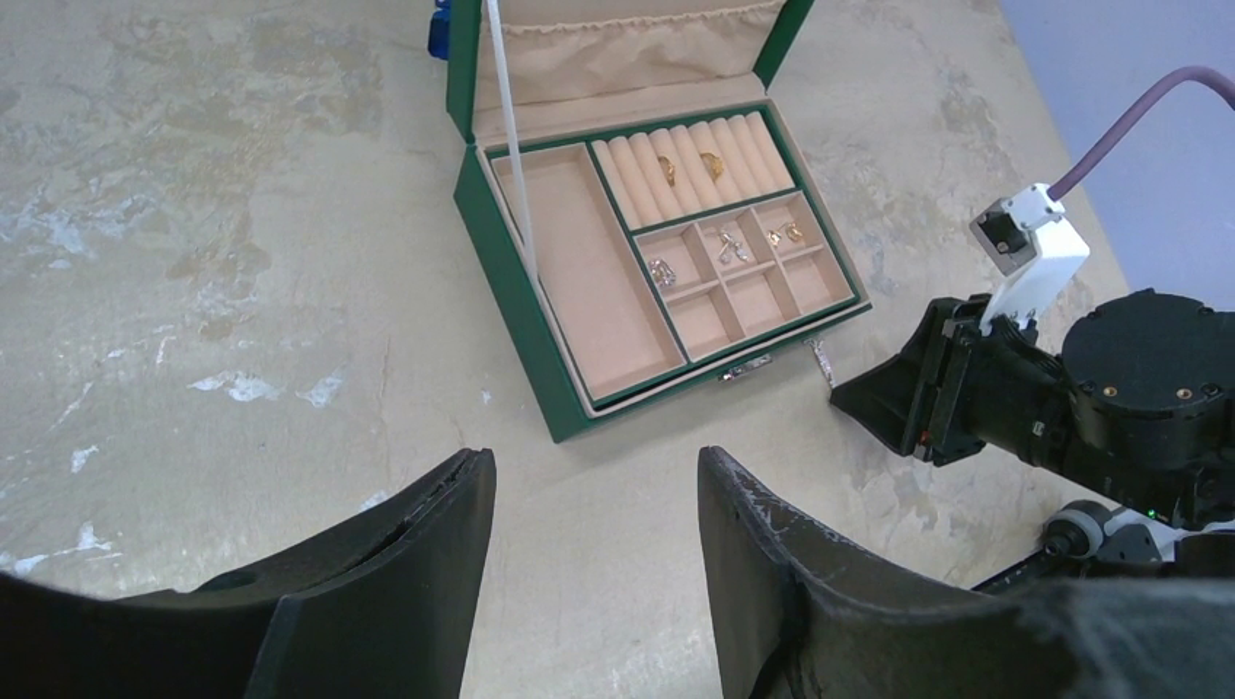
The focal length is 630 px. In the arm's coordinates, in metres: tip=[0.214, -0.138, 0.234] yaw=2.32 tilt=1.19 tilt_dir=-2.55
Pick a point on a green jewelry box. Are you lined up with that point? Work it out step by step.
Green jewelry box: at (675, 246)
Going straight down, the gripper lands at: (464, 524)
Gap right in the image ≈ 0.110 m
Gap up in the image ≈ 0.170 m
Image right, in the arm's axes = (cos(yaw), sin(yaw)) = (cos(2.32), sin(2.32)) = (-0.681, 0.732)
Image up, in the arm's axes = (-sin(yaw), cos(yaw)) = (-0.732, -0.681)
Move = gap right × image right + gap up × image up = 0.110 × (-0.681, 0.732) + 0.170 × (-0.732, -0.681) = (-0.199, -0.035) m
New position = tip + move = (0.214, -0.138) + (-0.199, -0.035) = (0.015, -0.173) m
Length of the move = √((-0.199)² + (-0.035)²) = 0.202 m
Lined up (within 0.02 m)? 0.202 ≥ 0.02, so no
